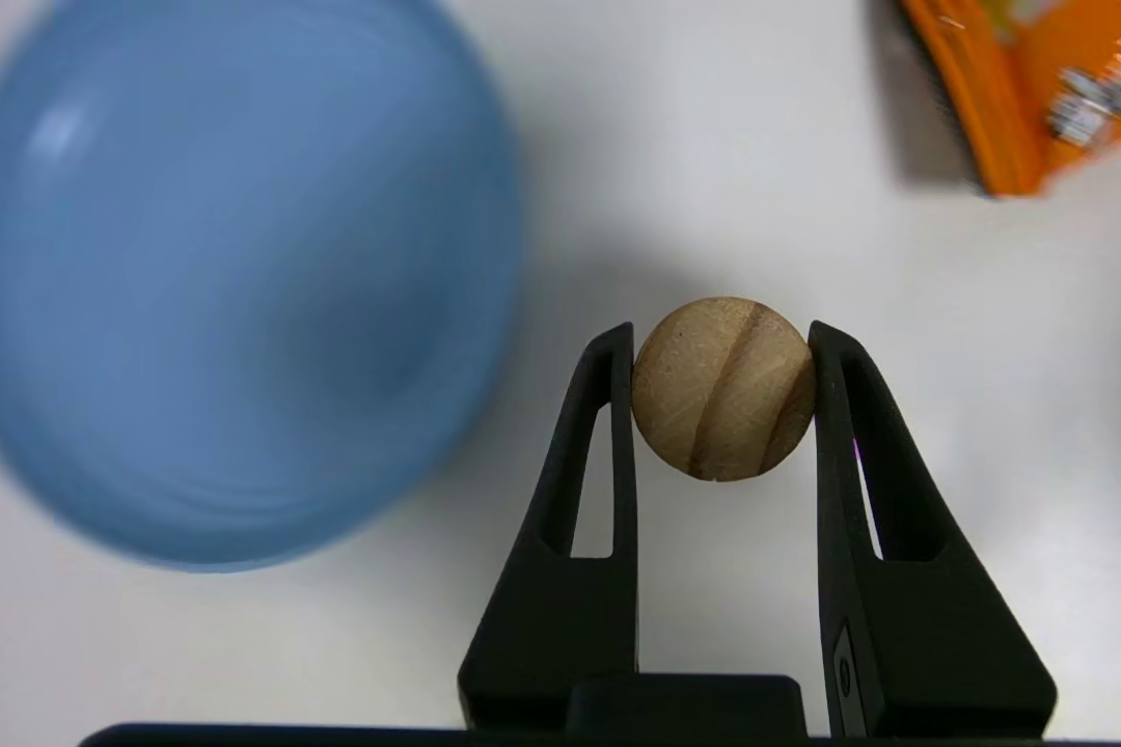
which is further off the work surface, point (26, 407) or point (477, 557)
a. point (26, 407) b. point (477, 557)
a.
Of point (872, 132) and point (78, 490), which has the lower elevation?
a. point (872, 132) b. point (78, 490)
a.
